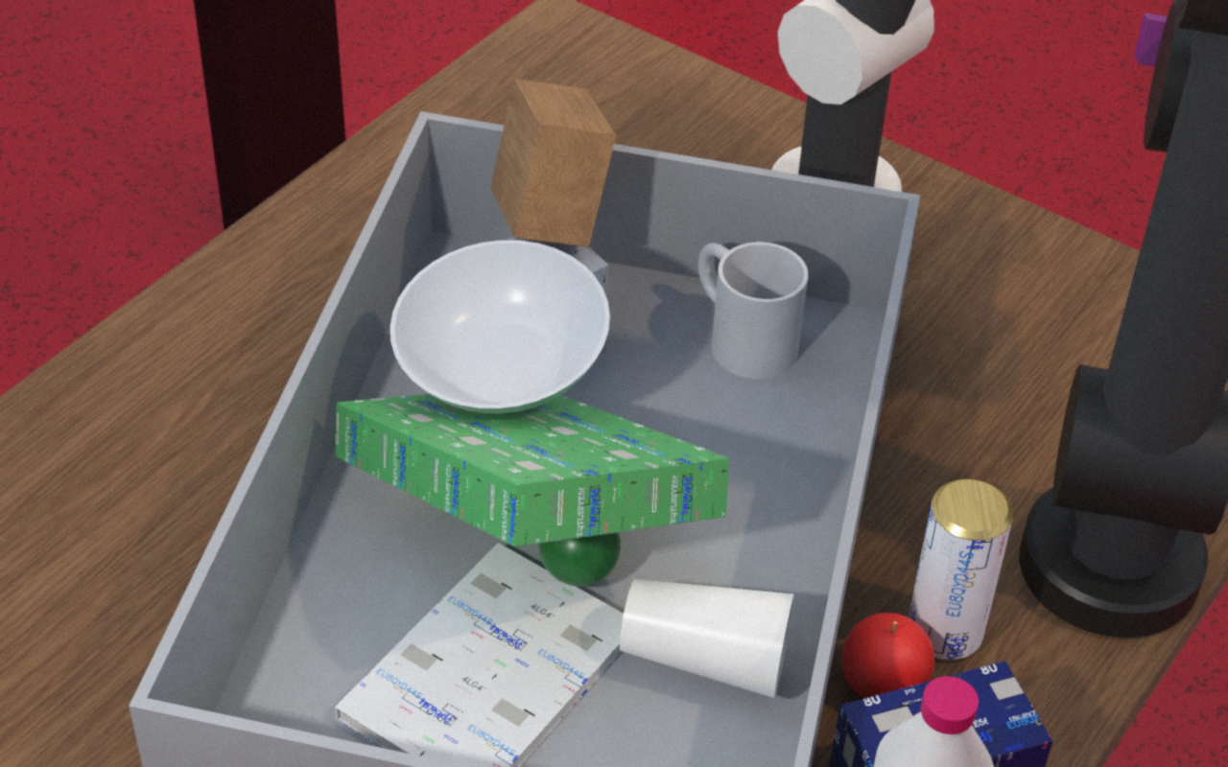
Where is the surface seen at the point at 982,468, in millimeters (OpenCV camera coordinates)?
(277, 64, 1558)

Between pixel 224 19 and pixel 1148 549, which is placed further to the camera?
pixel 224 19

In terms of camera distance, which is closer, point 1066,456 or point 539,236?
point 1066,456

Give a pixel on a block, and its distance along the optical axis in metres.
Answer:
(552,163), 1.520 metres

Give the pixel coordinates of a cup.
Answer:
(710, 631)

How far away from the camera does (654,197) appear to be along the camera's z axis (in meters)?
1.648

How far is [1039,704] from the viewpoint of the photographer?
4.607 feet

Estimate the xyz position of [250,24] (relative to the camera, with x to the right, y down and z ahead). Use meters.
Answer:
(-0.457, -0.452, 2.611)

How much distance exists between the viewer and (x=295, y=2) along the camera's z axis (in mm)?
2668

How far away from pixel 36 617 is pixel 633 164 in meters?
0.568

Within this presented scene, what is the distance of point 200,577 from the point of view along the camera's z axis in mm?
1306

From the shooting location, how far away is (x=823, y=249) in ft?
5.400

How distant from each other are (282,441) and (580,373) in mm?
209

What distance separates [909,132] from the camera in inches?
120.74

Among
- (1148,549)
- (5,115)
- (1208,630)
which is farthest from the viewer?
(5,115)

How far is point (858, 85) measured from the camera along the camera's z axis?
1.599 meters

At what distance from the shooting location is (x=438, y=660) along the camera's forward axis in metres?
1.394

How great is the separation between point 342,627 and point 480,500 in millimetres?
185

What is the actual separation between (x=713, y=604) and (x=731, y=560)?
0.120m
